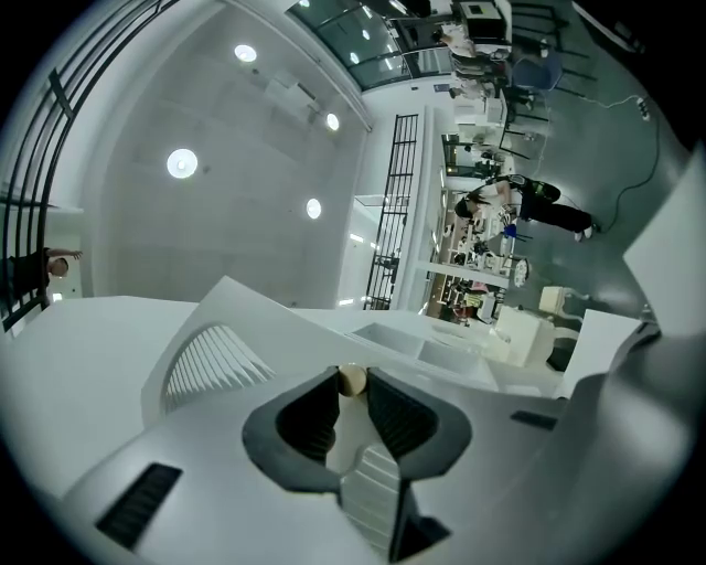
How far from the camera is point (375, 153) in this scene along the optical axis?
5.618m

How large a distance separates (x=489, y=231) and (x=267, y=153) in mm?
6388

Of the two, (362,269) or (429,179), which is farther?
(362,269)

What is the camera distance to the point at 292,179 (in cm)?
449.9

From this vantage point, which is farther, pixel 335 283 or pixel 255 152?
pixel 335 283

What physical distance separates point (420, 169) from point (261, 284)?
243.31 inches

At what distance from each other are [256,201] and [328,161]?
3079 millimetres

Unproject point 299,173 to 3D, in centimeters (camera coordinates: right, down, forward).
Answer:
(-165.6, -353.9, 459.6)

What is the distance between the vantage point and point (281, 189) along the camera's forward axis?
4.338 m

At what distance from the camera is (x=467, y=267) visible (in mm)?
4134

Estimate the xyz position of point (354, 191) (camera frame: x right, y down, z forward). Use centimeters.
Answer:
(12.4, -385.5, 632.8)

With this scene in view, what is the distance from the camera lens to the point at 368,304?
622.1 cm

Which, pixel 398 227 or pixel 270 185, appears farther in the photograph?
pixel 398 227

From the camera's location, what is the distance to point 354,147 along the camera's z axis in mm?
5803

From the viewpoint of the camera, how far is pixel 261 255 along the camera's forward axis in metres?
4.473

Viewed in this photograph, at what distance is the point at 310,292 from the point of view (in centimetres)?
603.8

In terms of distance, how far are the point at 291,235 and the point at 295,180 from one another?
1.765 meters
